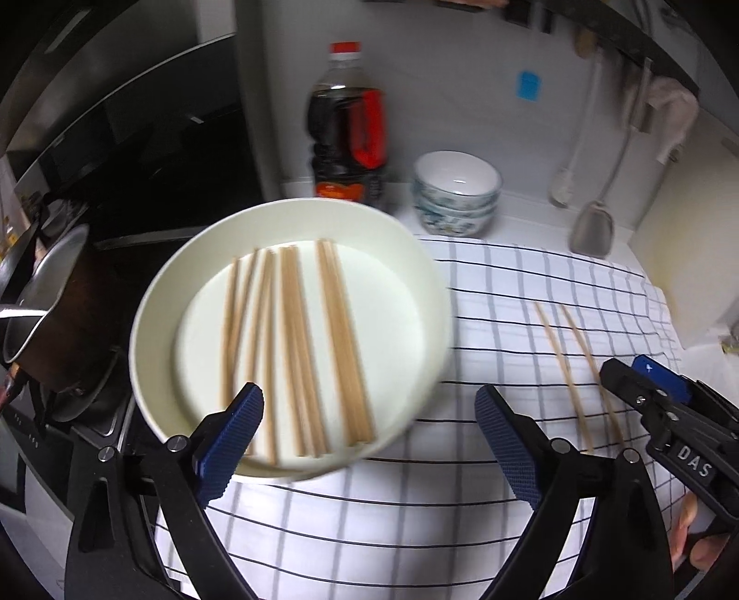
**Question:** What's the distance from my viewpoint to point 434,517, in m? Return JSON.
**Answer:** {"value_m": 0.182}

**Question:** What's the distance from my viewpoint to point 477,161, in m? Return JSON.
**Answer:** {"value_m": 0.338}

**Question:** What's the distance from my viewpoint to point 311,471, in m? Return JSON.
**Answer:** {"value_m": 0.143}

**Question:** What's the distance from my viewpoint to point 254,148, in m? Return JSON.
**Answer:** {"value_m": 0.302}

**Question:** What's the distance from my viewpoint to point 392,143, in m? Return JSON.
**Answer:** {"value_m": 0.369}

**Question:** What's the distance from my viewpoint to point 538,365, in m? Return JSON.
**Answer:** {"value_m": 0.267}

